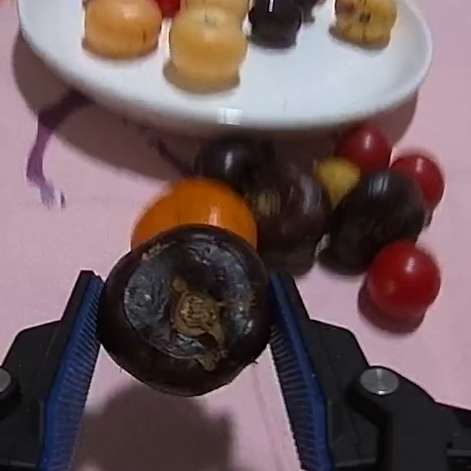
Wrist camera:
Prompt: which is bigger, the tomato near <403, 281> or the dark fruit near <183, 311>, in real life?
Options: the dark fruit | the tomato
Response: the dark fruit

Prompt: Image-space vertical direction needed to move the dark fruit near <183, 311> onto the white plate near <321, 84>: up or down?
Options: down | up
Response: up

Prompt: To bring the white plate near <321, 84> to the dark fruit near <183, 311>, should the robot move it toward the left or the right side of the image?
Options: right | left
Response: left

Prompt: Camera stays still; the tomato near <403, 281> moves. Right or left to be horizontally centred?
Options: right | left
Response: left

